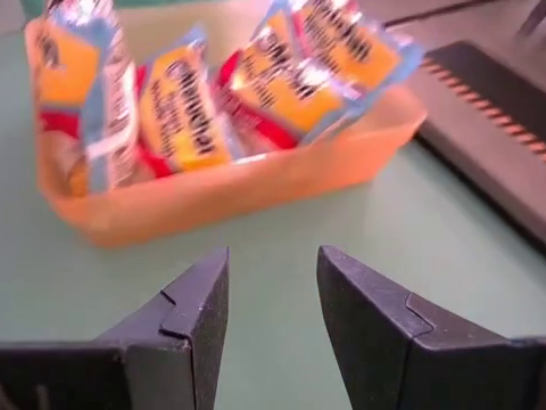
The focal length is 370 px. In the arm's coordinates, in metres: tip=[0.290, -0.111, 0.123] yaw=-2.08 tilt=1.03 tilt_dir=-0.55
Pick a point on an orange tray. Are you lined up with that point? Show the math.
Orange tray: pixel (226, 191)
Where the gripper would land if it went straight down: (249, 380)
Gap right in the picture ≈ -0.018 m
Gap up in the picture ≈ 0.101 m
Picture right, in the arm's axes = (cos(yaw), sin(yaw)) = (cos(-2.08), sin(-2.08)) = (-0.487, -0.873)
Picture up, in the arm's axes = (-sin(yaw), cos(yaw)) = (0.873, -0.487)
Move = gap right · picture right + gap up · picture up = -0.018 · (-0.487, -0.873) + 0.101 · (0.873, -0.487) = (0.097, -0.033) m
New position = tip + move = (0.290, -0.111) + (0.097, -0.033) = (0.387, -0.144) m
Length of the move = √(0.097² + (-0.033)²) = 0.102 m
Lined up (within 0.02 m)? 0.102 ≥ 0.02, so no
